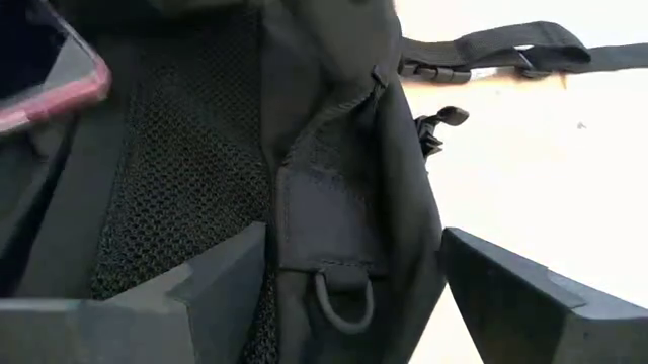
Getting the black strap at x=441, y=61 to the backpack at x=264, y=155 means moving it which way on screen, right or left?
Left
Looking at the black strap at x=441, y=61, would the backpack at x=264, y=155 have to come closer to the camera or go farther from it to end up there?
Farther
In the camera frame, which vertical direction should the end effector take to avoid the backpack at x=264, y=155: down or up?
Down
